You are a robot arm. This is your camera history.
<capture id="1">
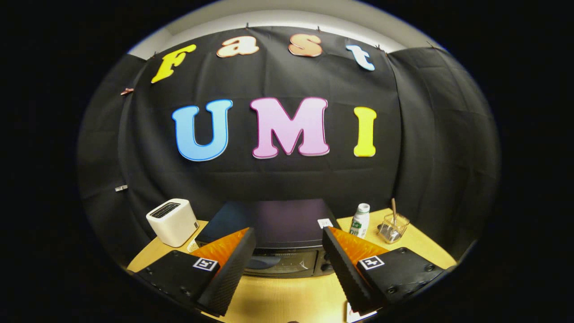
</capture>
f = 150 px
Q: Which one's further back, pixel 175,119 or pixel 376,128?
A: pixel 376,128
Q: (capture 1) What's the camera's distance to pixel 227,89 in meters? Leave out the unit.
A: 0.571
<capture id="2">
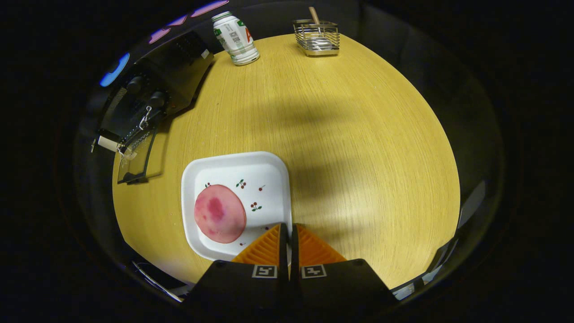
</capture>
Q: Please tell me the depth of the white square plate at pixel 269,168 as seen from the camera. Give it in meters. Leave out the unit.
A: 0.172
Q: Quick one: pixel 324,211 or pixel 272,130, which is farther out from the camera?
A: pixel 272,130
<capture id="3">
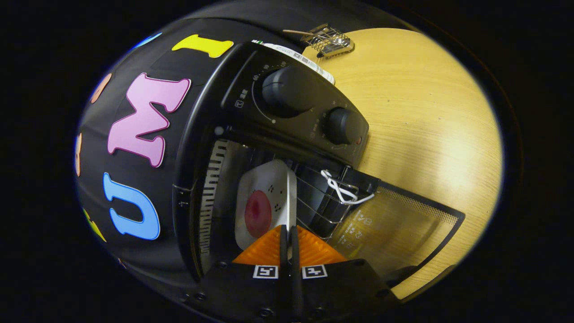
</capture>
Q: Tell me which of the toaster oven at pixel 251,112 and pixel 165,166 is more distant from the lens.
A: pixel 165,166
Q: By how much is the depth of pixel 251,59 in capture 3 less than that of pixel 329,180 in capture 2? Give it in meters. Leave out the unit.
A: 0.095
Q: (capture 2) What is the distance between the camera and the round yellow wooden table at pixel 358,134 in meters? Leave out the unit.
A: 0.165
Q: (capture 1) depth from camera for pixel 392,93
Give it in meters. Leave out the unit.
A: 0.736
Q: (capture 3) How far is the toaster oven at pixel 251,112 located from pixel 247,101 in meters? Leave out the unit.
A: 0.009
